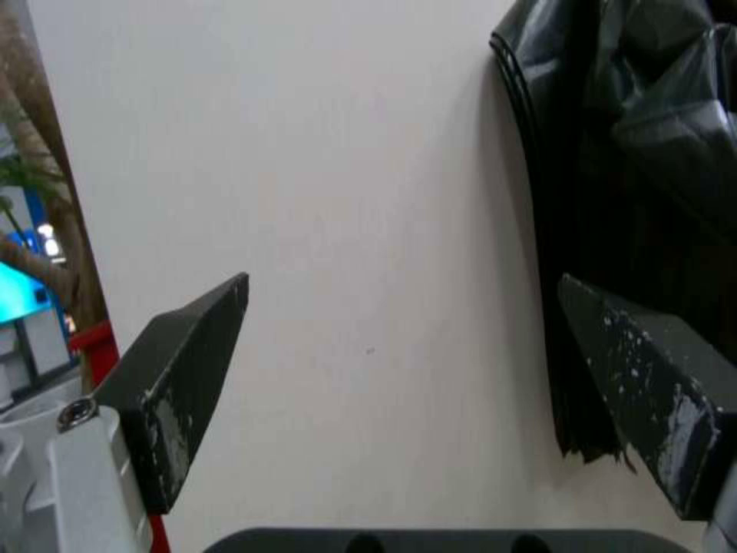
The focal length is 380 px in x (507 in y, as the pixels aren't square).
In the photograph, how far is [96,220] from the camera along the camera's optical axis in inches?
16.20

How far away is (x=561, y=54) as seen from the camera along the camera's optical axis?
0.983 ft

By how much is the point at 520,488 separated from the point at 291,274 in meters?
0.30

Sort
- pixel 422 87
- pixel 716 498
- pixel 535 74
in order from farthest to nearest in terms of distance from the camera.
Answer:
pixel 422 87
pixel 535 74
pixel 716 498

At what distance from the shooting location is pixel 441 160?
37.5 cm

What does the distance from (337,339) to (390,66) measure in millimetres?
214

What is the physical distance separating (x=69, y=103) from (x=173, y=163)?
12.4 centimetres

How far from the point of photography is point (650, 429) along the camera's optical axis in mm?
84

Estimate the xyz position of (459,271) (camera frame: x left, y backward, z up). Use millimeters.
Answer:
(-90, -385, 5)

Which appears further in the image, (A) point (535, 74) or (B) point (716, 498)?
(A) point (535, 74)

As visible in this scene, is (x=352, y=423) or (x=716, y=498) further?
(x=352, y=423)

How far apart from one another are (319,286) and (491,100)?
221 millimetres

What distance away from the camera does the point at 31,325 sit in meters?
4.18

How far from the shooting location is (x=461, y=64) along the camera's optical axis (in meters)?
0.36

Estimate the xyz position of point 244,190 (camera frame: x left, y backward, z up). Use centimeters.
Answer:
(13.2, -39.4, 7.0)

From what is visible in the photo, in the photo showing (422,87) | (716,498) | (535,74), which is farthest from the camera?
(422,87)

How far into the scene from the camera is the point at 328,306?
1.307 ft

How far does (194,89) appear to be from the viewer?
388 mm

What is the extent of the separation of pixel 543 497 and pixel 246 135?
1.398ft

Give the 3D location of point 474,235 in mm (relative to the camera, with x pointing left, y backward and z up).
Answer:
(-104, -380, 33)

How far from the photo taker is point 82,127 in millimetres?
401

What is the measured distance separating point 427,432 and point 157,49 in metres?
0.41

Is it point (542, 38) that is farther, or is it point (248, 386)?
point (248, 386)
